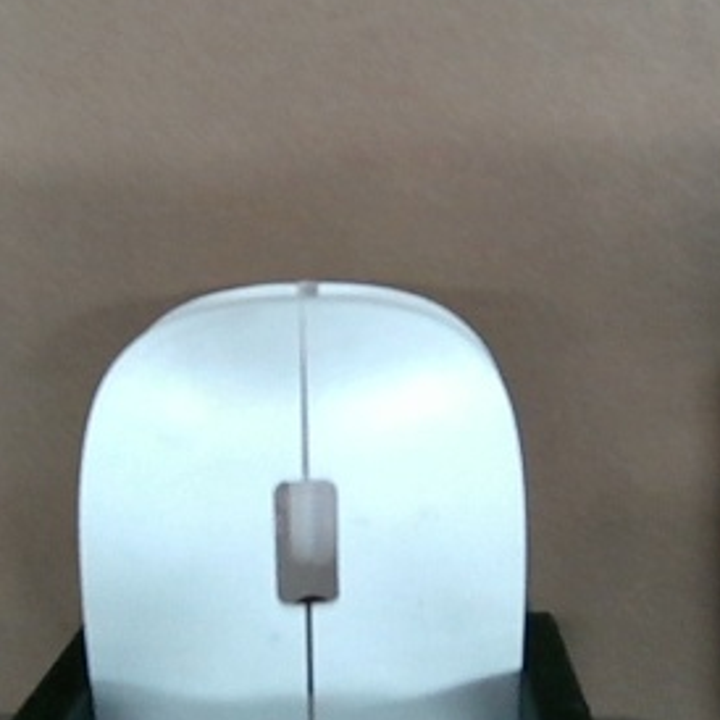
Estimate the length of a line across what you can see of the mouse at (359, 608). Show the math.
Actual span ≈ 5.3 cm
Endpoints: (85, 608), (524, 608)
Span in pixels = 524 - 85 = 439 px
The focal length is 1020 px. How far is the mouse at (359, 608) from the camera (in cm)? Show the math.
Distance = focal length · actual span / span in pixels = 1020 · 5.3 / 439 = 12.3 cm
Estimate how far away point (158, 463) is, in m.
0.119
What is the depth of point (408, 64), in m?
0.136
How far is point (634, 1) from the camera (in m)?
0.136
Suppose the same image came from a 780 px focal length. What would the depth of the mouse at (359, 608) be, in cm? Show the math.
Distance = focal length · actual span / span in pixels = 780 · 5.3 / 439 = 9.4 cm
